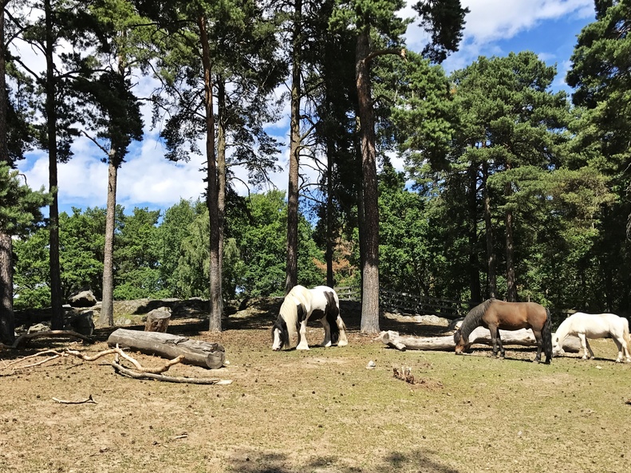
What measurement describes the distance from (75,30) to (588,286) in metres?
36.0

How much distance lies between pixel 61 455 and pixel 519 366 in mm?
9387

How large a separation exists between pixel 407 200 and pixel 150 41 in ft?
79.6

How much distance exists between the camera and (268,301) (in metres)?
26.7

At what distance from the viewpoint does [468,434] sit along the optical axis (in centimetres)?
622

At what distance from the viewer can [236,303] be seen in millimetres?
27447

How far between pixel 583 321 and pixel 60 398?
1213 centimetres

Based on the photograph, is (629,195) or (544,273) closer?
(629,195)

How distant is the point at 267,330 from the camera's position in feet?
57.9

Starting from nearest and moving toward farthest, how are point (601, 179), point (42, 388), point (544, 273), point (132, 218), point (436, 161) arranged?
point (42, 388) < point (436, 161) < point (601, 179) < point (544, 273) < point (132, 218)

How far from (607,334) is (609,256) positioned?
51.3 ft

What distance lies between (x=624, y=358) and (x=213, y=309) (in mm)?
12684

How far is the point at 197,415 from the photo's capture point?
260 inches

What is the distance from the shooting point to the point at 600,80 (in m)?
18.3

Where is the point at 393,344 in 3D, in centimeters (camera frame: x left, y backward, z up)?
(-220, -1298, -303)

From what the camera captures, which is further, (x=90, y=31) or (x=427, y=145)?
(x=90, y=31)

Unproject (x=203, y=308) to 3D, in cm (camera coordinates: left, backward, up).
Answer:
(611, -2591, -393)

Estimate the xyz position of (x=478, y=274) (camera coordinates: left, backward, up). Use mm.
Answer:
(-10652, -30070, -2502)

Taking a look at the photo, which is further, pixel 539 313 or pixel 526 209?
pixel 526 209

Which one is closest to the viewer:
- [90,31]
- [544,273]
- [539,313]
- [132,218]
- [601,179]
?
[539,313]

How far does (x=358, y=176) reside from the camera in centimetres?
1998

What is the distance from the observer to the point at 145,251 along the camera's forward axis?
4886cm

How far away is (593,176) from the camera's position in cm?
1904
